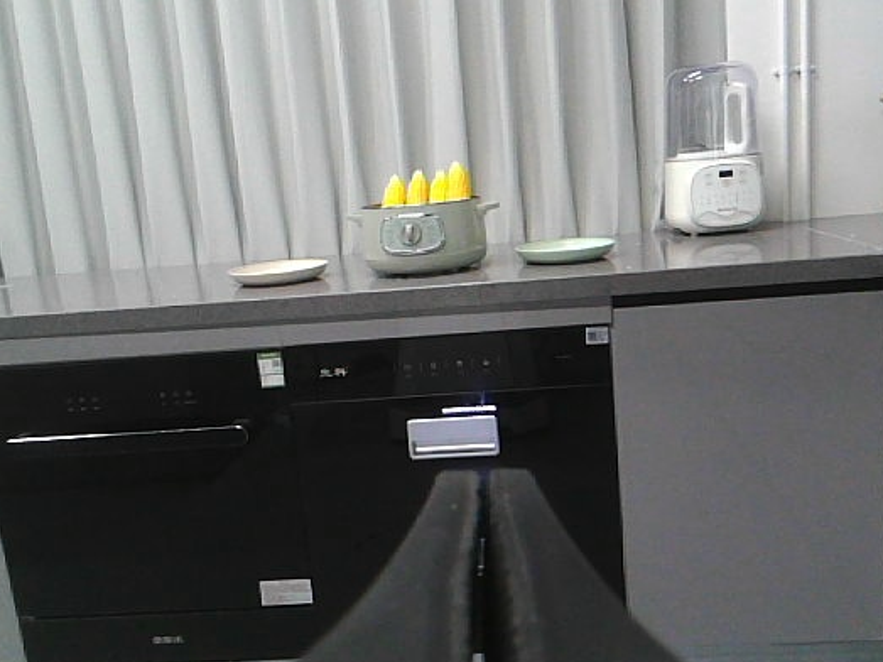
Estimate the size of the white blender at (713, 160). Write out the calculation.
True size ≈ 35.8 cm
Opposite edges: (713, 65), (713, 230)
Size in the image = 230 − 65 = 165 px
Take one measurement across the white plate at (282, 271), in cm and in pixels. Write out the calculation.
True size ≈ 17.7 cm
Opposite edges: (232, 276), (324, 268)
Size in the image = √((324 − 232)² + (276 − 268)²) = 92 px
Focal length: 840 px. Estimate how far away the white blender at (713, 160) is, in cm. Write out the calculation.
Distance = focal length × true size / size in the image = 840 × 35.8 / 165 = 182.3 cm
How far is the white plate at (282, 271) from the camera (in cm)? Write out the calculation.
Distance = focal length × true size / size in the image = 840 × 17.7 / 92 = 161.6 cm
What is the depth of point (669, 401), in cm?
148.5
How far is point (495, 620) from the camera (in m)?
0.099
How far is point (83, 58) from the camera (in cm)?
203.6
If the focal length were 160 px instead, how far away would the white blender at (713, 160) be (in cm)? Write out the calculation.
Distance = focal length × true size / size in the image = 160 × 35.8 / 165 = 34.7 cm
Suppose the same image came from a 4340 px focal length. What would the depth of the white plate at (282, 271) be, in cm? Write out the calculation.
Distance = focal length × true size / size in the image = 4340 × 17.7 / 92 = 835.0 cm
